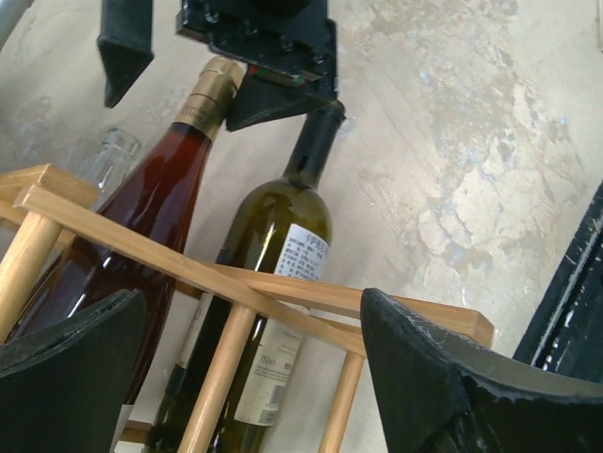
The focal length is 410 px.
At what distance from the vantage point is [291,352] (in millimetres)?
260

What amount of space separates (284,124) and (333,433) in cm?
28.8

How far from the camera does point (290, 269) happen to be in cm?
26.0

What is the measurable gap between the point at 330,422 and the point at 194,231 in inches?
8.14

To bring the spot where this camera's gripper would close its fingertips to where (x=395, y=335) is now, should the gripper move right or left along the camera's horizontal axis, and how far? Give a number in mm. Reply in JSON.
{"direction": "right", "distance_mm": 44}

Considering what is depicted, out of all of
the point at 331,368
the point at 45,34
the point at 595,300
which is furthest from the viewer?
the point at 45,34

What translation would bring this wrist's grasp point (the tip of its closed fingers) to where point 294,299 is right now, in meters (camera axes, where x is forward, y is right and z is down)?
(0.041, 0.015, 0.007)

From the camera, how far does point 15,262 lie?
130mm

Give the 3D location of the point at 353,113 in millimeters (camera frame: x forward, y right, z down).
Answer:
(426, 53, -117)

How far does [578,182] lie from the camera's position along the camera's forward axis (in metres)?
0.424

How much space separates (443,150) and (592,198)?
0.500ft

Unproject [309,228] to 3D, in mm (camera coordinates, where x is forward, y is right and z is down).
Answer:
(273, 5, 2)

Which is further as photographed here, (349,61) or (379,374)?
(349,61)

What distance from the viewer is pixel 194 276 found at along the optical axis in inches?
6.94

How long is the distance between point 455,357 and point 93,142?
0.404 meters

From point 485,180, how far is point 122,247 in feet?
1.208

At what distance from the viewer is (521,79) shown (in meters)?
0.455

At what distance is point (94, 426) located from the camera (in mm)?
102

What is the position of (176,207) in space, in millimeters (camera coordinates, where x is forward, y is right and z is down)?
(231, -73, -11)

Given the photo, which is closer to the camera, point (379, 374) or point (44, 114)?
point (379, 374)

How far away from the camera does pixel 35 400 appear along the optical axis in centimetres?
7.5

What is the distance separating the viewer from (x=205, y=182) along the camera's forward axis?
0.390 m

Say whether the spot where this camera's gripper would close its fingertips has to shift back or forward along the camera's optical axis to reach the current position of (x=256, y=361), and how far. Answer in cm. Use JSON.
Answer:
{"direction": "forward", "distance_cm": 9.3}

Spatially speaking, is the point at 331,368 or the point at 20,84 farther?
the point at 20,84

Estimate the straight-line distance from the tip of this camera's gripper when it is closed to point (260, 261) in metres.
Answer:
0.111

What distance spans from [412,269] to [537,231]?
5.17 inches

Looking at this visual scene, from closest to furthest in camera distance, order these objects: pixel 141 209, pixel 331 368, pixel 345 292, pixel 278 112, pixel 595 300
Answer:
pixel 345 292, pixel 141 209, pixel 278 112, pixel 331 368, pixel 595 300
